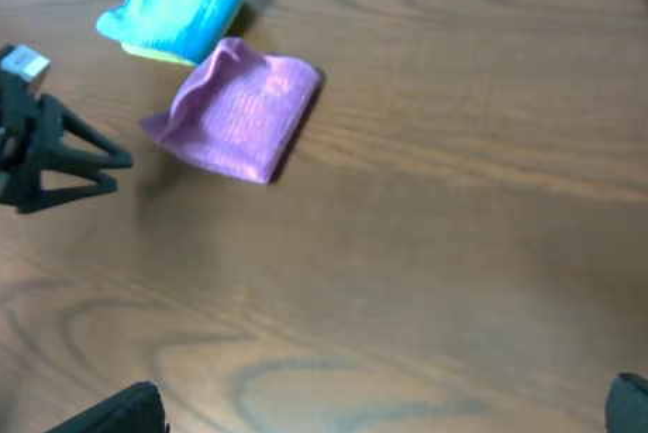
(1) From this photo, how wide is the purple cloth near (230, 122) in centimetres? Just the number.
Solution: 11.6
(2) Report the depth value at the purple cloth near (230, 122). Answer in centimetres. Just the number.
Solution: 46.1
